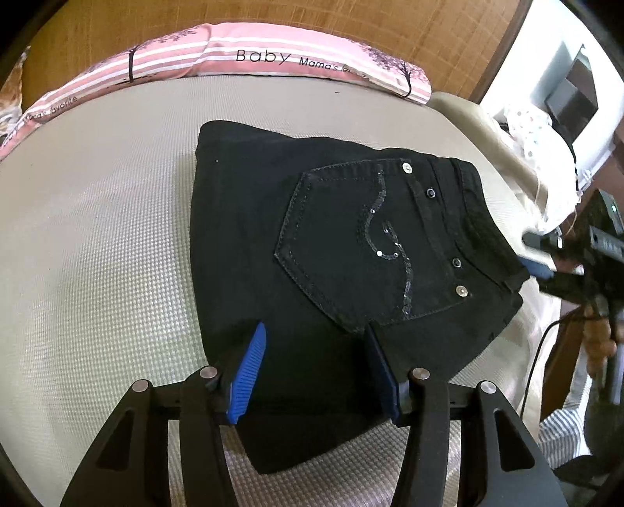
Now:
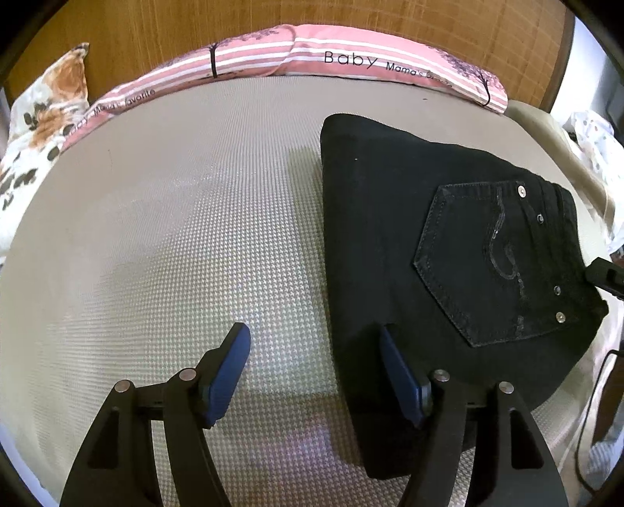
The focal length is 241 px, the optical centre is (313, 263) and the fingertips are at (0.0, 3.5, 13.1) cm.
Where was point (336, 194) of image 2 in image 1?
[200, 199]
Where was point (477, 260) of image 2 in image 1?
[350, 243]
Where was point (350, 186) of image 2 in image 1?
[215, 191]
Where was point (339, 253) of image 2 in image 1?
[201, 257]
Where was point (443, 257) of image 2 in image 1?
[309, 244]
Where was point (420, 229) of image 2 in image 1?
[281, 219]
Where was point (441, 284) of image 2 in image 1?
[306, 272]
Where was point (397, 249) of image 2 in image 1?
[259, 242]
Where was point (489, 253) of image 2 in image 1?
[365, 235]
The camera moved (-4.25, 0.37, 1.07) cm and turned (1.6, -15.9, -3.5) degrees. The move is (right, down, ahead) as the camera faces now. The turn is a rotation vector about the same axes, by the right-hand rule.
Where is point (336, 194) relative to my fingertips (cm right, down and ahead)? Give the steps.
Match in image 1: (200, 199)
Lens distortion: too large to triangulate
Depth ≈ 15.6 cm
Right of the camera = (x − centre x) × depth / focal length = (336 − 313) × 15.6 / 241 = 1.5 cm
Down from the camera = (y − centre y) × depth / focal length = (194 − 263) × 15.6 / 241 = -4.5 cm
Offset = (right, down, depth) − fingertips = (1.5, -4.5, 15.6) − (0.0, 3.5, 13.1) = (1.5, -8.0, 2.5) cm
Between the fingers? no
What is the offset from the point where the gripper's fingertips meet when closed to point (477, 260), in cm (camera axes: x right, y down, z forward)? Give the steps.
Match in image 1: (350, 243)
Lens distortion: too large to triangulate
Depth ≈ 14.8 cm
Right of the camera ≈ 12.2 cm
Down from the camera ≈ -0.2 cm
Offset = (right, down, depth) − fingertips = (12.2, -0.2, 14.8) − (0.0, 3.5, 13.1) = (12.2, -3.7, 1.7) cm
Between the fingers? no
